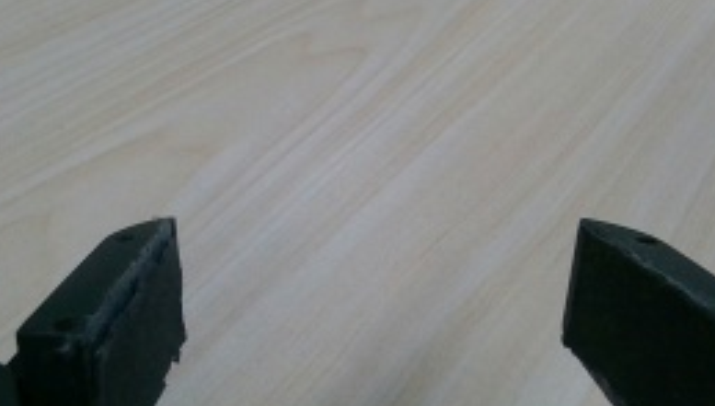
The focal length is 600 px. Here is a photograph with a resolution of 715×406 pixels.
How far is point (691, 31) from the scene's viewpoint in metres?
0.284

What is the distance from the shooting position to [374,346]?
0.529 ft

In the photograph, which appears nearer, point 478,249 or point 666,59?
point 478,249

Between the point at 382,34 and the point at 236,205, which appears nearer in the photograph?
the point at 236,205

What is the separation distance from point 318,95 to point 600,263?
0.467ft

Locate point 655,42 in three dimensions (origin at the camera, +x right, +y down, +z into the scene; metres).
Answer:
(0.132, -0.071, 0.275)

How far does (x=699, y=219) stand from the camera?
21.1 cm

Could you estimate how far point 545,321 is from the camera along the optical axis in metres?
0.175

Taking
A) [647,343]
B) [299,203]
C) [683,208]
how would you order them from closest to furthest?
[647,343] < [299,203] < [683,208]

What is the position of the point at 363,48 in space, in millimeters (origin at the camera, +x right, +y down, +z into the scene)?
(2, -61, 240)

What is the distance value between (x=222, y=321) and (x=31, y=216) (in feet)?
0.216

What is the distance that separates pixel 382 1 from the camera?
262 millimetres

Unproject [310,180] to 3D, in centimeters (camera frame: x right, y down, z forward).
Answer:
(-1.6, -0.7, 19.4)

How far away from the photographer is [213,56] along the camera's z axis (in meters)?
0.223

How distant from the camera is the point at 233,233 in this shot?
0.578 feet

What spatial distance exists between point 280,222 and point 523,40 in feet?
0.470

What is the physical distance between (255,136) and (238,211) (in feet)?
0.105

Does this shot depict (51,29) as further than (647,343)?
Yes

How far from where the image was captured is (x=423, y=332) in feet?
0.546

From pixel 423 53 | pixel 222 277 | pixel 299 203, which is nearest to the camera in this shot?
pixel 222 277

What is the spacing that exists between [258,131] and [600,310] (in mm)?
136

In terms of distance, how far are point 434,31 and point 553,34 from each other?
5.4cm

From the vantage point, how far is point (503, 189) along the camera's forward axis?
20.5 cm
